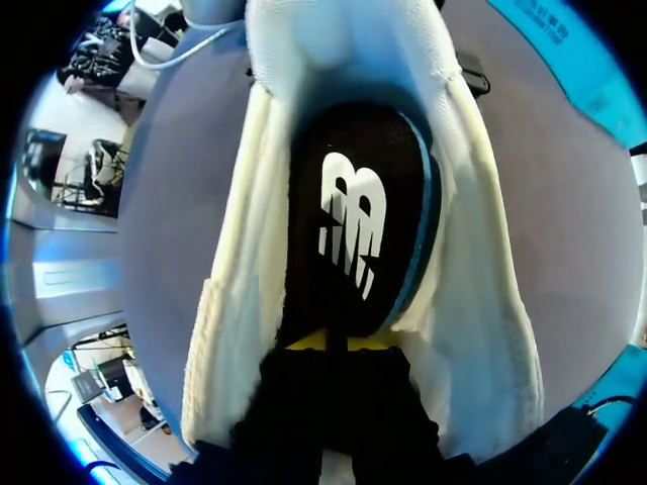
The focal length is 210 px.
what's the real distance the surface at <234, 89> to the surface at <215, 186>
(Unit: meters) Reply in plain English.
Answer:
A straight line from the surface at <234, 89> to the surface at <215, 186> would be 0.11 m long.
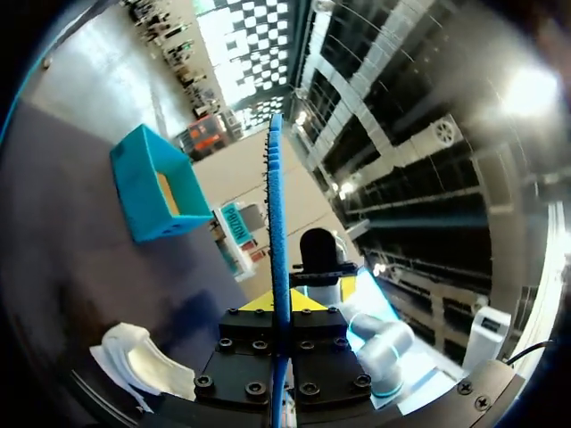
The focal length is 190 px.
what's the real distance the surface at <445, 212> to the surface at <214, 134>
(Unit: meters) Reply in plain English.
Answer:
A straight line from the surface at <445, 212> to the surface at <214, 134> would be 6.12 m long.
